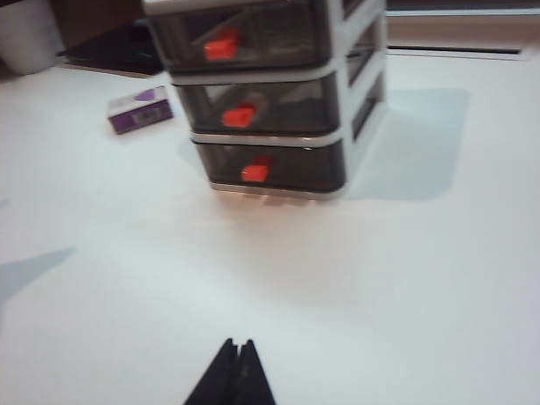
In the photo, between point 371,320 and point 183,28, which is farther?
point 183,28

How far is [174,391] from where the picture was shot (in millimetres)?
211

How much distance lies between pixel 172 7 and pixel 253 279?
18.2 cm

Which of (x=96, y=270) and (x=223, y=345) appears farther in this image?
(x=96, y=270)

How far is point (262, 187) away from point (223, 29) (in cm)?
12.5

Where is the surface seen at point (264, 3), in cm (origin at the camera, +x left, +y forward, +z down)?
(0.3, 23.1, -11.5)

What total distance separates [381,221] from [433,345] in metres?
0.098

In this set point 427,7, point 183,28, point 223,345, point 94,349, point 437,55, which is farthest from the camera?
point 427,7

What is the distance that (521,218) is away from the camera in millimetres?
251

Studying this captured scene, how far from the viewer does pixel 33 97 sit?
2.319 ft

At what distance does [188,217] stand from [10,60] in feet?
2.537

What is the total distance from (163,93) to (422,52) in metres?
0.327

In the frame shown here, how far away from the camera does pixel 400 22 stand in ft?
1.999

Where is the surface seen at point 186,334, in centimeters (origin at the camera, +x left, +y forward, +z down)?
(4.9, 23.8, 7.8)

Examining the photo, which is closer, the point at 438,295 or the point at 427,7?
the point at 438,295

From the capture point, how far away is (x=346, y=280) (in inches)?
9.56

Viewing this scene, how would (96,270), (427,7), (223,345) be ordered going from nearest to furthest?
(223,345) < (96,270) < (427,7)

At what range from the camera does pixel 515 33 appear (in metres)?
0.485

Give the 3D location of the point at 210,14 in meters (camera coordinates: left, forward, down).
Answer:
(0.037, 0.252, -0.118)

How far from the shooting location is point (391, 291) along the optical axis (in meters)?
0.229

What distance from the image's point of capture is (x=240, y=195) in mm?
340

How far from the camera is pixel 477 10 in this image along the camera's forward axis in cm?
54.3

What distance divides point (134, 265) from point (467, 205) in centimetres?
24.0
